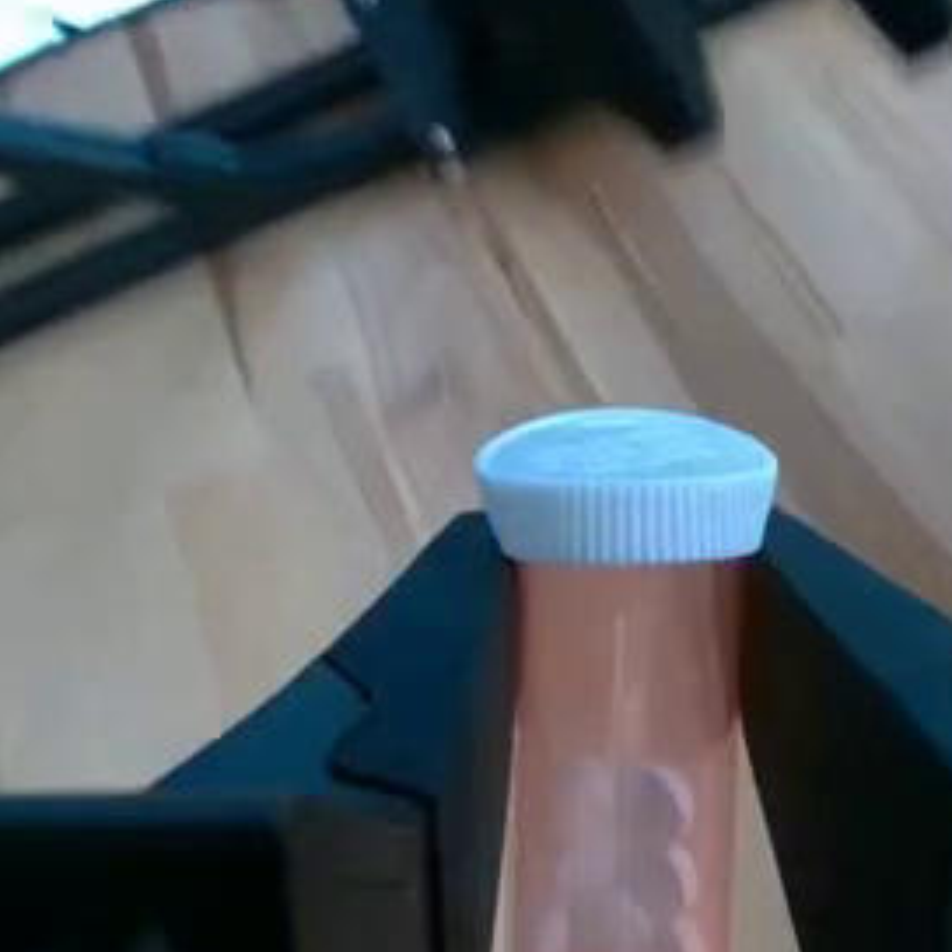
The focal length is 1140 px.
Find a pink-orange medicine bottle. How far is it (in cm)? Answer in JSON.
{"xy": [614, 729], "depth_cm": 9.3}
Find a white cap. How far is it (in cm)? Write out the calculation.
Location: (631, 481)
Edge pixels: (481, 486), (775, 486)
Span in pixels = 775 − 481 = 294 px
Actual span ≈ 2.4 cm
Distance from the camera = focal length × actual span / span in pixels = 1140 × 2.4 / 294 = 9.3 cm
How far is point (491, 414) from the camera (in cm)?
45.6
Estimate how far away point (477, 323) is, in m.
0.479
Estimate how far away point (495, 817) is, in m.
0.087
